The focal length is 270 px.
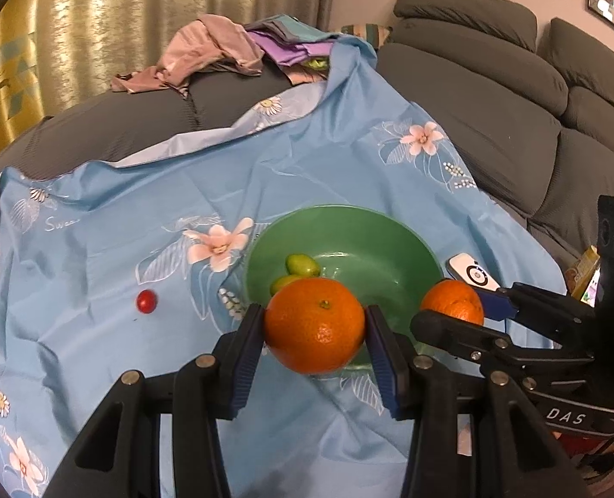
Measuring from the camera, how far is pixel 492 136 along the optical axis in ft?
1.776

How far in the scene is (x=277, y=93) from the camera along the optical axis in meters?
0.592

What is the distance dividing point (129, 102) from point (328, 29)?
114.1cm

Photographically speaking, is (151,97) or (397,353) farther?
(151,97)

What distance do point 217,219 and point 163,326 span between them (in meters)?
0.180

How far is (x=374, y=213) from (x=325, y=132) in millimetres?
399

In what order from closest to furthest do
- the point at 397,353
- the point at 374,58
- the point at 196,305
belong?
the point at 397,353 < the point at 196,305 < the point at 374,58

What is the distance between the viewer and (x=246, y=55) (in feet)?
1.551

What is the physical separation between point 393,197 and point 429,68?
1.704 feet

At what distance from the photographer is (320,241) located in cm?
33.7

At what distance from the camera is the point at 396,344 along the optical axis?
0.274 ft

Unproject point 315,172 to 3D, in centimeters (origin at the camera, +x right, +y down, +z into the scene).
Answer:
(1.6, -15.3, 51.5)

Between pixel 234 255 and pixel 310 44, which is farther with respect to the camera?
pixel 310 44

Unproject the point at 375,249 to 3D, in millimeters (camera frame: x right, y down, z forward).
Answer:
(88, 0, 330)

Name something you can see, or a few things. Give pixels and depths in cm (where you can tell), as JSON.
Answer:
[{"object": "green bowl", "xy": [386, 239], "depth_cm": 31.7}, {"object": "blue flowered cloth", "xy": [273, 170], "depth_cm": 47.5}, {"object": "juice carton", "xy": [583, 273]}, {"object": "grey sofa", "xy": [511, 105], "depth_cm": 52.1}]

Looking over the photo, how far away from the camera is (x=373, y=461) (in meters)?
0.182

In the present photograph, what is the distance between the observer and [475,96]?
1.840 ft

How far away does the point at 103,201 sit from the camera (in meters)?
0.415
